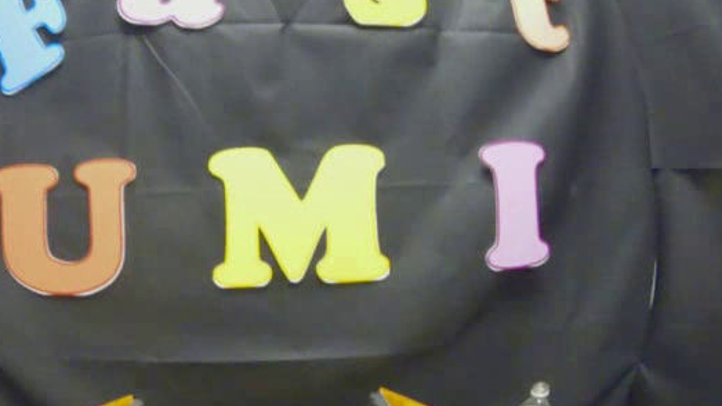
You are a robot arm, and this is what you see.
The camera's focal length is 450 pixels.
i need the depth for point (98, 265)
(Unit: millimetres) 731 mm
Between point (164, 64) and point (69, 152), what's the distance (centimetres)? 28.5 cm
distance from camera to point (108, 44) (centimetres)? 76.5 cm
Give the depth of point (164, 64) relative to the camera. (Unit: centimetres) 80.6 cm
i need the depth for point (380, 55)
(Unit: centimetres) 93.2 cm
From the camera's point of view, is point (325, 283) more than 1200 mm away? no
